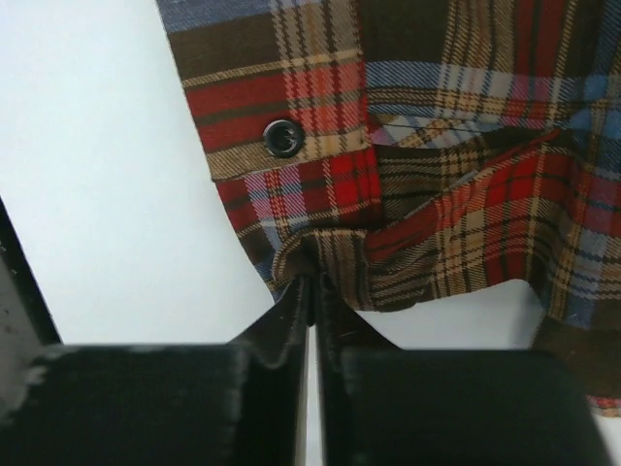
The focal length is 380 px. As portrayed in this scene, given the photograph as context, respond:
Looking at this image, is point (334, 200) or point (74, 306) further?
point (74, 306)

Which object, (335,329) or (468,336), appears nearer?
(335,329)

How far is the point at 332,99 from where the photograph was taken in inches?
4.38

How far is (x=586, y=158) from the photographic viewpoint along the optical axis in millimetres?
115

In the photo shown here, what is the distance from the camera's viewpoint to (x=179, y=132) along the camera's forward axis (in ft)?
0.418

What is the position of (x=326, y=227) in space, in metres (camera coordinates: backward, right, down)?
(-0.131, 0.005, -0.001)

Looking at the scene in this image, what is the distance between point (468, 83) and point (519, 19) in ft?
0.067

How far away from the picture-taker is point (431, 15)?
103 millimetres

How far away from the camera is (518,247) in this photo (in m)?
0.141

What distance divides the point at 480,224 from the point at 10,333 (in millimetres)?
203

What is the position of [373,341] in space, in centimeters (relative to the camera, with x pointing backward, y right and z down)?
(-8.1, 1.3, 2.4)

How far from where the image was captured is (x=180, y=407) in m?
0.030

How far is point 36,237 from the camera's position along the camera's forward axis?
14.6cm

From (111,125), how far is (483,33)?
12.0 centimetres

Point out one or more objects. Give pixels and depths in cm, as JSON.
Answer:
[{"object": "dark button", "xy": [282, 136], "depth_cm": 11.5}]

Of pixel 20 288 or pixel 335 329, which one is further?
pixel 20 288

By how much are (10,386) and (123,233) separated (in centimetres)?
10.8

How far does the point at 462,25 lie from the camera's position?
105 millimetres
